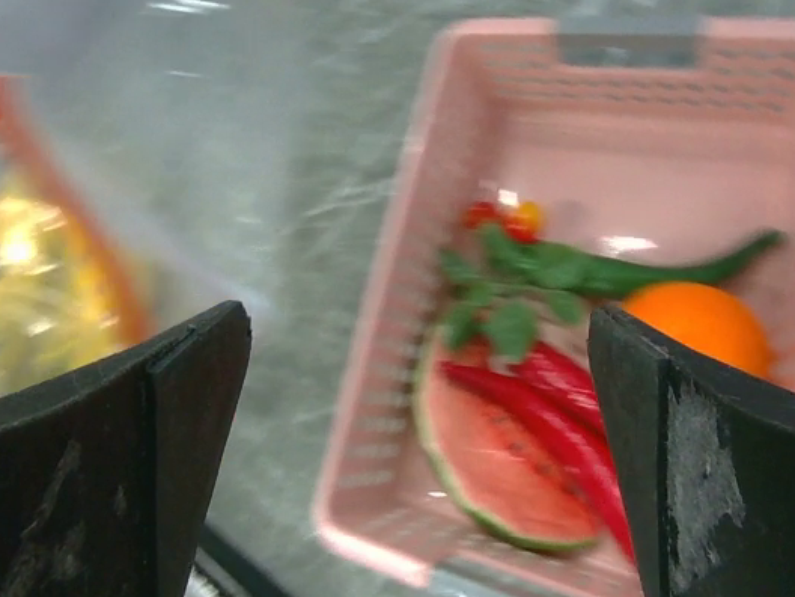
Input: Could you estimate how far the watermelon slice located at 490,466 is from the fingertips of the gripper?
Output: Approximately 20.1 cm
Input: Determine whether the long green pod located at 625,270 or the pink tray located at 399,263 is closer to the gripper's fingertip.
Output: The pink tray
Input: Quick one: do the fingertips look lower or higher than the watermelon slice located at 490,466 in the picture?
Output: Higher
